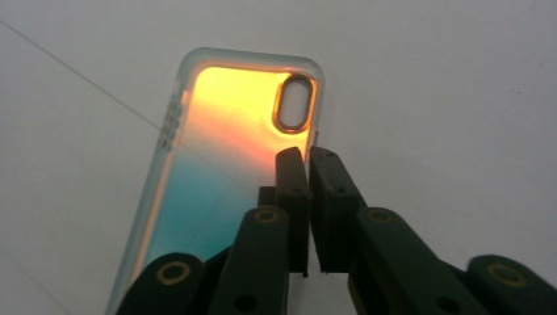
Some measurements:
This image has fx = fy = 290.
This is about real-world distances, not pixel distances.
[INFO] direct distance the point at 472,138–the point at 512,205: 3.3 centimetres
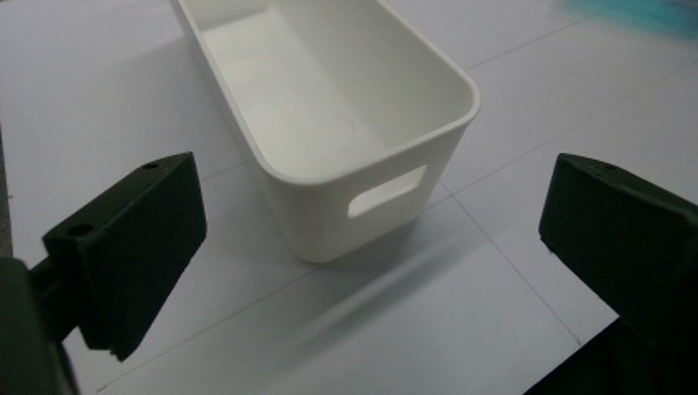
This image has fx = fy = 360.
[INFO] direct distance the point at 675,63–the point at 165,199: 41.8 centimetres
